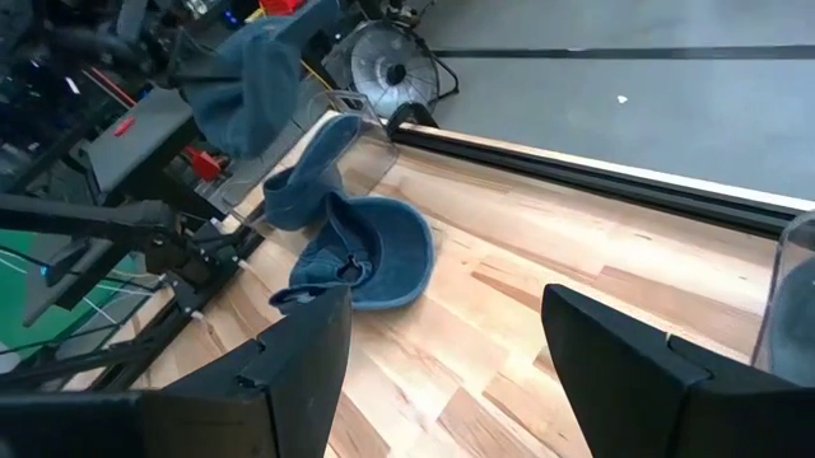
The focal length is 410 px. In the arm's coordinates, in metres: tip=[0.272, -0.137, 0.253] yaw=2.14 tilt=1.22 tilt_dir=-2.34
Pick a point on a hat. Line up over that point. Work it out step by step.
Hat: at (369, 253)
Going straight down, the gripper lands: below the picture
Error right in the picture ≈ -0.220 m
Error up in the picture ≈ 0.291 m
Picture right, in the arm's axes = (cos(yaw), sin(yaw)) = (cos(2.14), sin(2.14)) = (-0.539, 0.842)
Picture up, in the arm's axes = (-sin(yaw), cos(yaw)) = (-0.842, -0.539)
Move = error right × picture right + error up × picture up = -0.220 × (-0.539, 0.842) + 0.291 × (-0.842, -0.539) = (-0.126, -0.342) m
New position = tip + move = (0.272, -0.137) + (-0.126, -0.342) = (0.146, -0.479) m
Distance to move = √((-0.126)² + (-0.342)²) = 0.364 m
Lined up to begin with (within 0.02 m)? 0.364 ≥ 0.02, so no
